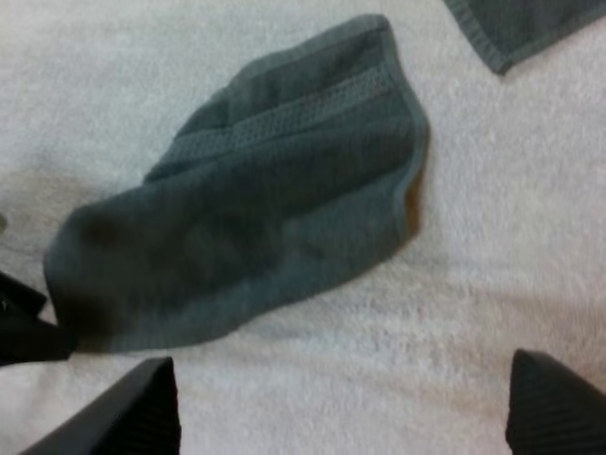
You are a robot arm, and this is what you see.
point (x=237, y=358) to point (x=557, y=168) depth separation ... 6.0 centimetres
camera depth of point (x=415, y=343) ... 40.1 centimetres
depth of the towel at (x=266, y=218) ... 43.1 centimetres
